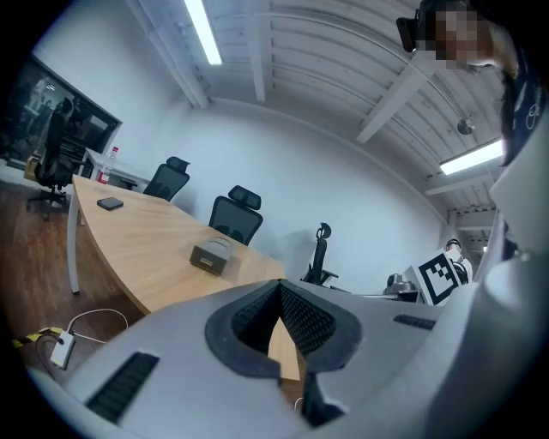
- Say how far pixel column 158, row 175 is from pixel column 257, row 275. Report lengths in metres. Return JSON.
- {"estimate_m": 1.78}
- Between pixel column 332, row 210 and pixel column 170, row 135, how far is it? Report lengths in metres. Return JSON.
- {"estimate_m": 3.14}
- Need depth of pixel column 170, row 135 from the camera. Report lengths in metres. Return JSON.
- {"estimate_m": 1.78}
